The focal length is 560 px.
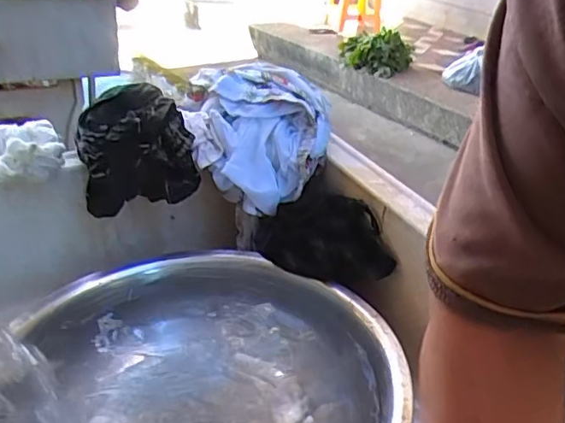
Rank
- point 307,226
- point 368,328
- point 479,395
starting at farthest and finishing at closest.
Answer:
point 307,226 > point 368,328 > point 479,395

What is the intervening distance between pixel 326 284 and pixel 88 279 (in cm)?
28.2

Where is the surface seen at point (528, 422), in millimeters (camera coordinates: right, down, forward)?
(129, 111, 289)

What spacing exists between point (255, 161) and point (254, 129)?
1.75 inches

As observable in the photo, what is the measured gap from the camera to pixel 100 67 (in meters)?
1.604

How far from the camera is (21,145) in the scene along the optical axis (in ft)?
2.014

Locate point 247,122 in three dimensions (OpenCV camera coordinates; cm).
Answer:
(-4.5, -11.5, 72.8)

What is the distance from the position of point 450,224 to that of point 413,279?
35.7cm

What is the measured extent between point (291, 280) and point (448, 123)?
2.378 m

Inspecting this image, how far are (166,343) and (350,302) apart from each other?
209 millimetres

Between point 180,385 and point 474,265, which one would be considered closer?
point 474,265

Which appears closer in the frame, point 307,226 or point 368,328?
point 368,328

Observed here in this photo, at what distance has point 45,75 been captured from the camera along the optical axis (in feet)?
5.302

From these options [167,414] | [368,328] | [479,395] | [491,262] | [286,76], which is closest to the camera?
[491,262]

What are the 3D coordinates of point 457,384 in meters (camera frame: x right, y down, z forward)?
(0.092, 0.090, 0.290)

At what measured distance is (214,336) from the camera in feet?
2.037

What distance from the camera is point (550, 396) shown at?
29.3cm

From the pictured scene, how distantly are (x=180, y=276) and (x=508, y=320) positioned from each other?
19.57 inches

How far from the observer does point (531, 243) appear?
0.766 ft

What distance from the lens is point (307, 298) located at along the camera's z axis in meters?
0.650

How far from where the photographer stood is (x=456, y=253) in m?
0.260

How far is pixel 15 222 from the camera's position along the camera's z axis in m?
0.703
